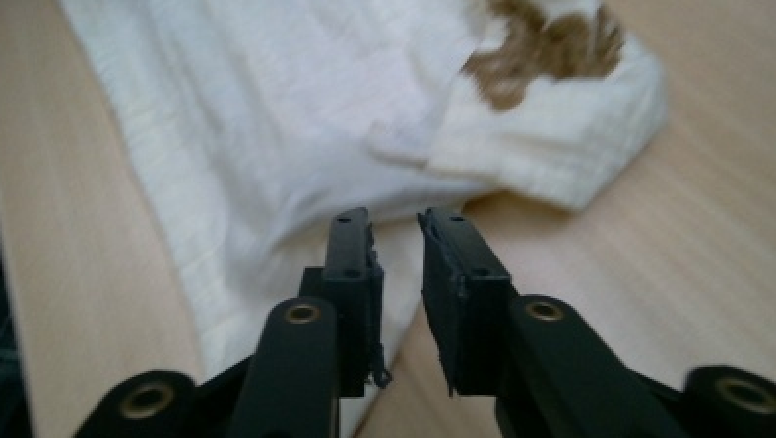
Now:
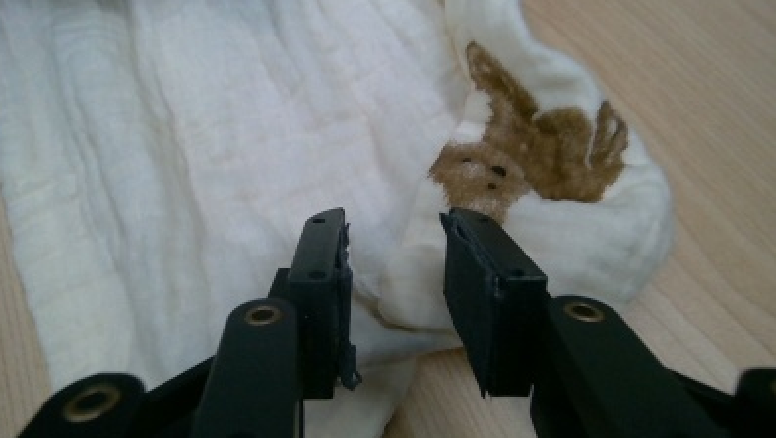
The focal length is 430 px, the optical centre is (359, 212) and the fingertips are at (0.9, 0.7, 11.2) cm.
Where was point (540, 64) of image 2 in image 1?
out of view
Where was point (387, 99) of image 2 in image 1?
[418, 32]
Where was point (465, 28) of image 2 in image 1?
out of view
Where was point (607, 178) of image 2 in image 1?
[606, 70]
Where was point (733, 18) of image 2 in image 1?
out of view
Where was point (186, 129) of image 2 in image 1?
[256, 65]
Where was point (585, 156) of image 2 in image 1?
[588, 51]
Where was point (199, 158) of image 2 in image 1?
[269, 85]
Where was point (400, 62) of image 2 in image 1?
[428, 2]
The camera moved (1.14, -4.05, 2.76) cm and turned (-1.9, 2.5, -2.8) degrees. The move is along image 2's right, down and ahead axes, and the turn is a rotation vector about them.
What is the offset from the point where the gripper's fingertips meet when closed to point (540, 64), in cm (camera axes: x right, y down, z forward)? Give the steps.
Same point in image 1: out of view, so can't triangulate
Depth: about 12.2 cm
Right of the camera = (x - centre x) * depth / focal length = (540 - 359) * 12.2 / 430 = 5.1 cm
Down from the camera = (y - centre y) * depth / focal length = (64 - 212) * 12.2 / 430 = -4.2 cm
From the fingertips = (right, down, depth) - fingertips = (5.1, -4.2, 12.2) - (0.9, 0.7, 11.2) = (4.2, -4.9, 1.0) cm
Between the fingers? no
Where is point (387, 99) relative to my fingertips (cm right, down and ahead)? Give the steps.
Same point in image 1: (418, 32)
Lens distortion: small
Corrected for the turn = (418, 32) rotated by (1.9, -2.5, 2.8) degrees = (409, 19)
Disparity in y = 19 - 99 = -80 px
Pixels from centre = 19 - 212 = -193 px
Depth = (focal length * move down - pixels from centre * move ahead) / disparity = (430 * (-4.05) - (-193) * 2.76) / (-80) = (-1741.5 - (-532.68)) / (-80) = -1208.82 / (-80) = 15.1 cm
Right of the camera = (x - centre x) * depth / focal length = (387 - 359) * 15.1 / 430 = 1.0 cm
Down from the camera = (y - centre y) * depth / focal length = (99 - 212) * 15.1 / 430 = -4.0 cm
From the fingertips = (right, down, depth) - fingertips = (1.0, -4.0, 15.1) - (0.9, 0.7, 11.2) = (0.1, -4.7, 3.9) cm
Between the fingers? no
